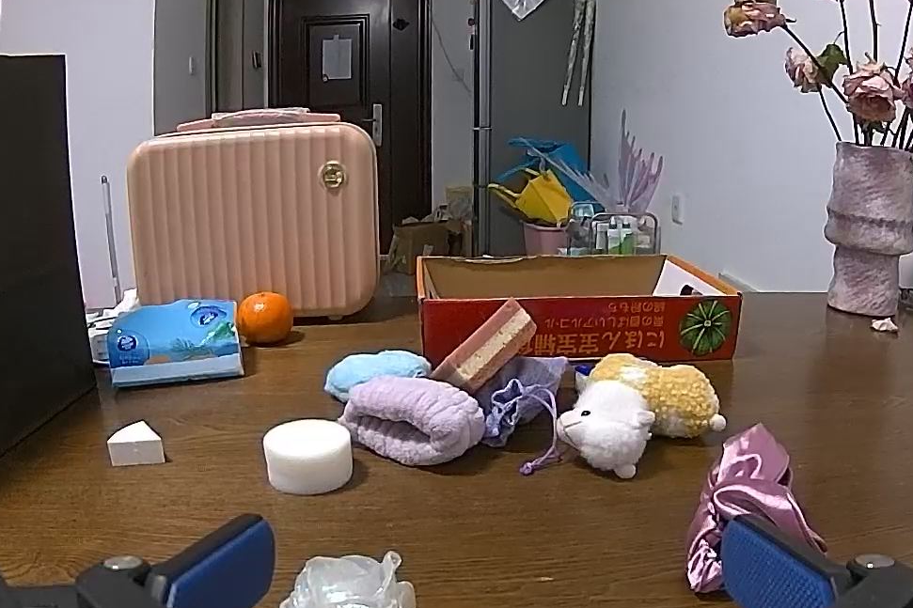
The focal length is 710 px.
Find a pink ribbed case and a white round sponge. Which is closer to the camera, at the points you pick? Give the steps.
Pink ribbed case: at (250, 217), depth ≈ 77.3 cm
White round sponge: at (306, 457), depth ≈ 44.0 cm
Compare the depths: 44.0 < 77.3
Closer: white round sponge
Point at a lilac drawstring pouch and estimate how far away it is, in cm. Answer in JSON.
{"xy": [518, 400], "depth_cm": 49.9}
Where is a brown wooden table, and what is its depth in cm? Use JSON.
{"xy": [523, 565], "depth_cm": 38.0}
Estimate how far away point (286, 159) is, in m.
0.76
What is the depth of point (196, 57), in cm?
313.3
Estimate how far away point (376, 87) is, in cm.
478.6
